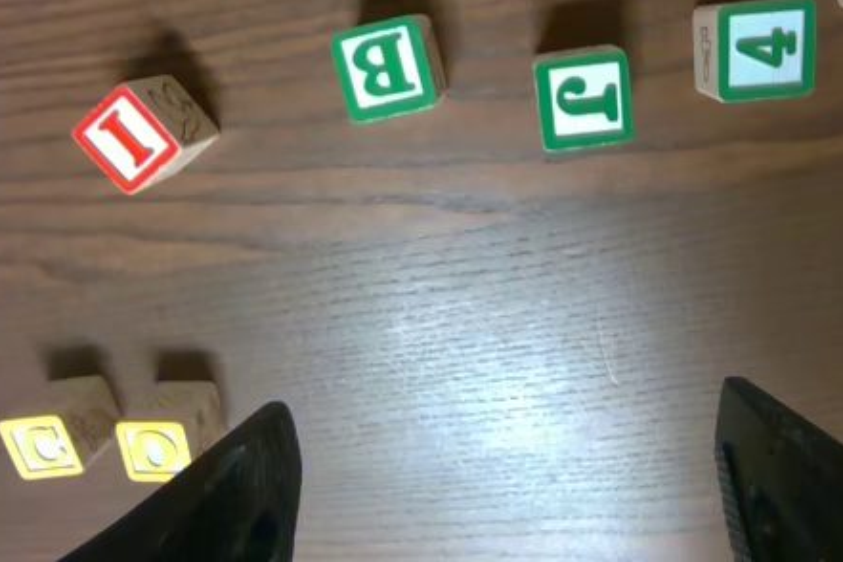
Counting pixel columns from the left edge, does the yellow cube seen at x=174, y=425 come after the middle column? no
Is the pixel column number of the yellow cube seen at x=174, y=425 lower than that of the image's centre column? yes
